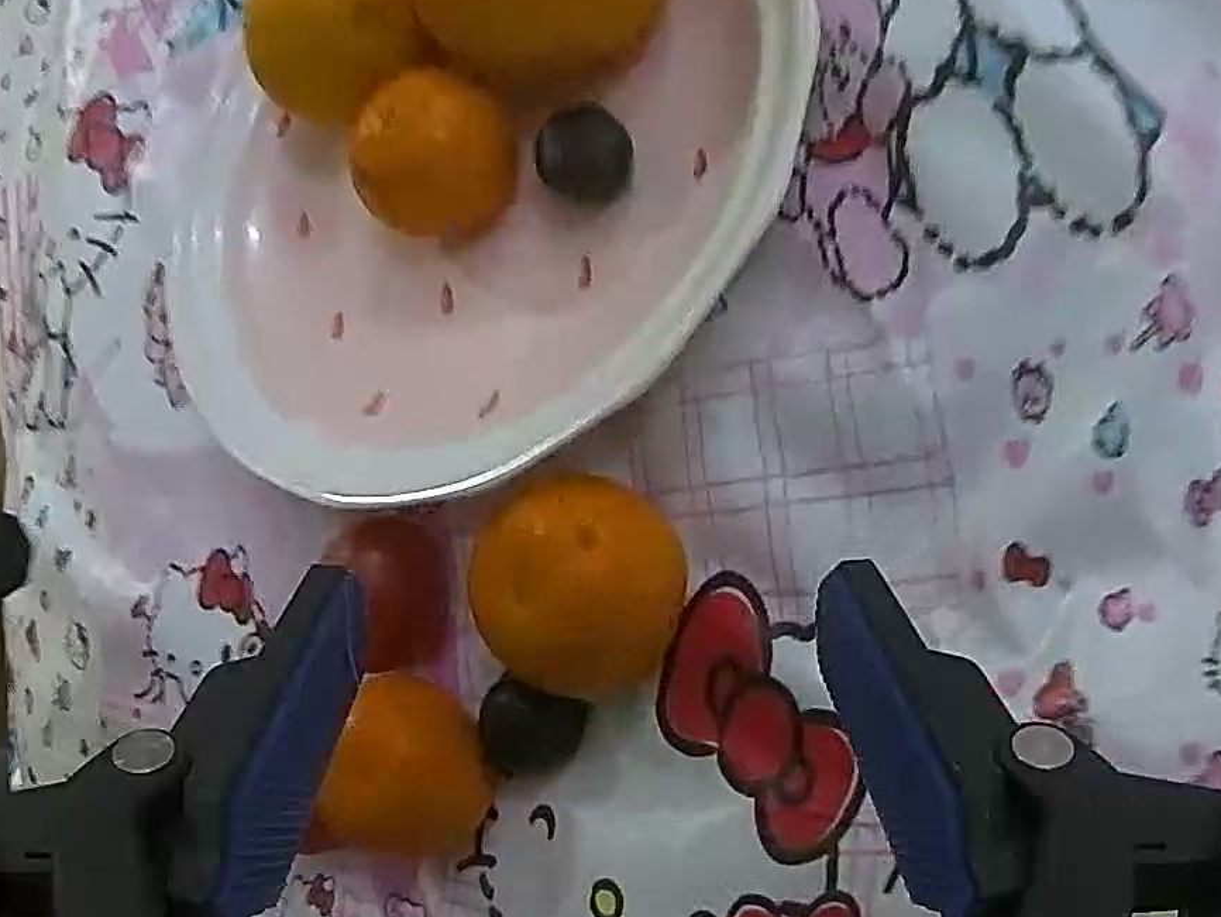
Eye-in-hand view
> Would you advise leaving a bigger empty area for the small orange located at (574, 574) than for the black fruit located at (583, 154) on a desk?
Yes
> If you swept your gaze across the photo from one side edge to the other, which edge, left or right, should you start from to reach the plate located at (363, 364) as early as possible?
Left
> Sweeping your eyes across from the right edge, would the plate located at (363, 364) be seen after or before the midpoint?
After
